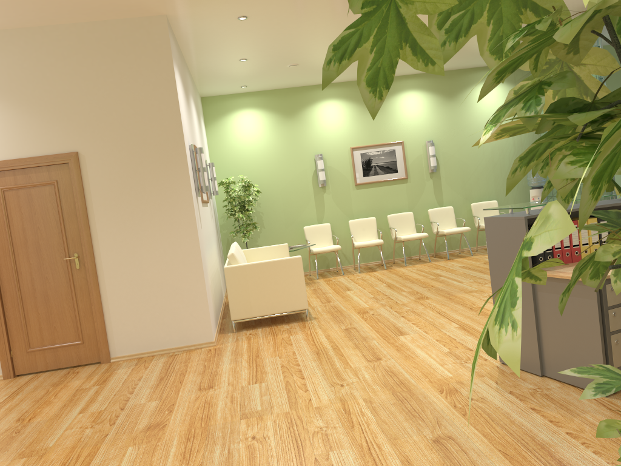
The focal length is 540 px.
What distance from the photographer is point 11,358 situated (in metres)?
5.32

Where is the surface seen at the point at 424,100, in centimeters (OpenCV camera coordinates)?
(208, -243, 985)

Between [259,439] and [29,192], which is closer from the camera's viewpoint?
[259,439]

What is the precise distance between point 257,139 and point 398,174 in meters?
2.64

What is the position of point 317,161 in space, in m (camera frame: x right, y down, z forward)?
(0.12, -1.28, 9.56)

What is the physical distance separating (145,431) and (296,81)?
6805mm

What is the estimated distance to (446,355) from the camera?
14.0 ft

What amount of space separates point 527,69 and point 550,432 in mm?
2803

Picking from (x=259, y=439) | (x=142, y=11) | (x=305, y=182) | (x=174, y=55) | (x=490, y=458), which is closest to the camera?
(x=490, y=458)

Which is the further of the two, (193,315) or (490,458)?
(193,315)

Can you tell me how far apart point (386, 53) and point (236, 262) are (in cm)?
564

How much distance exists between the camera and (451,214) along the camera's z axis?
9826 mm

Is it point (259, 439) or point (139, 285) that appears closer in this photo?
point (259, 439)

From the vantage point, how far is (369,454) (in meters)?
2.84

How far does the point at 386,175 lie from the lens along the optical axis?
9.83 m

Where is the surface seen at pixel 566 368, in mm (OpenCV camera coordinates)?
(1610, 854, 3387)

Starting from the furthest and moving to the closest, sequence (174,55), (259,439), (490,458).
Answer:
(174,55)
(259,439)
(490,458)

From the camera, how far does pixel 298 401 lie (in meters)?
3.70

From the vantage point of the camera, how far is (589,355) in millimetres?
3207

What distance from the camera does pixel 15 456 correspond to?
341 cm

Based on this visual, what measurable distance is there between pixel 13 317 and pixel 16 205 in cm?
110

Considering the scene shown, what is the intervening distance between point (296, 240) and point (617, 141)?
9.48 m

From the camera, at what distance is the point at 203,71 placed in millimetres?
7651
